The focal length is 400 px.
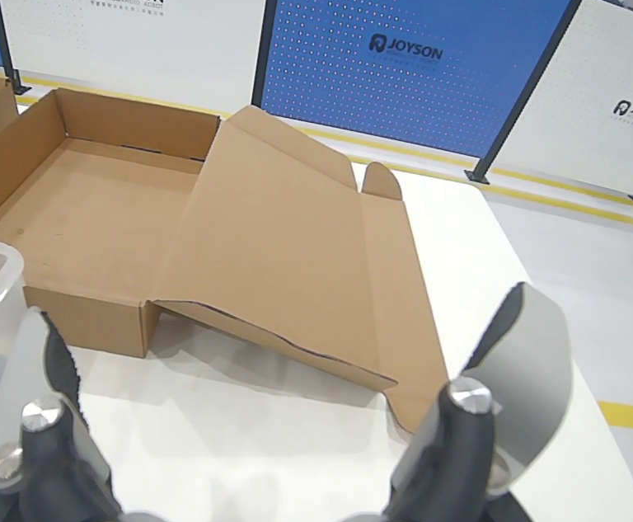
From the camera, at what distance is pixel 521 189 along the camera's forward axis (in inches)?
104.01

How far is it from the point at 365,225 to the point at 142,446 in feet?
1.153

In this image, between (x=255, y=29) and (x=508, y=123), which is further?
(x=508, y=123)

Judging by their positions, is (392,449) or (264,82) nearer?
(392,449)

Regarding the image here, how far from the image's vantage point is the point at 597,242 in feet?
7.748

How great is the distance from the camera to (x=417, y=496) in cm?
6.8

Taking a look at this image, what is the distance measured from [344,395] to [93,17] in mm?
2581

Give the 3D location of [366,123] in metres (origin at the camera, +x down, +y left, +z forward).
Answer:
(-0.839, -0.301, 2.542)

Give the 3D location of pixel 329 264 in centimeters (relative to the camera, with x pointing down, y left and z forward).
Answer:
(0.4, -1.2, 38.4)

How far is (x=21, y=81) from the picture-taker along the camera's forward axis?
2.241m

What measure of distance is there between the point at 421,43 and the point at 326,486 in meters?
2.422

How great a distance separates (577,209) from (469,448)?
9.856 ft

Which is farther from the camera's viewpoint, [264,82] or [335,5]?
[264,82]

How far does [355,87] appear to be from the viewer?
7.845 feet

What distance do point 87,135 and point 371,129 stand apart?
7.401ft

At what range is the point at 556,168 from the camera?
8.865ft

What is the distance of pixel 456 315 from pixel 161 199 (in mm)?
350

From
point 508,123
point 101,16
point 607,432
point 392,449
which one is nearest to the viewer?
point 392,449

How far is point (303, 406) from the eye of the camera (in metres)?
0.306

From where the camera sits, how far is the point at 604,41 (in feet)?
7.241

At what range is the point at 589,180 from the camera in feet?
9.035

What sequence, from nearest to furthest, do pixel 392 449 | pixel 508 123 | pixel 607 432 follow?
pixel 392 449 < pixel 607 432 < pixel 508 123

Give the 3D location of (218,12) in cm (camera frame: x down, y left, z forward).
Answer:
(-131.8, 51.7, 210.0)
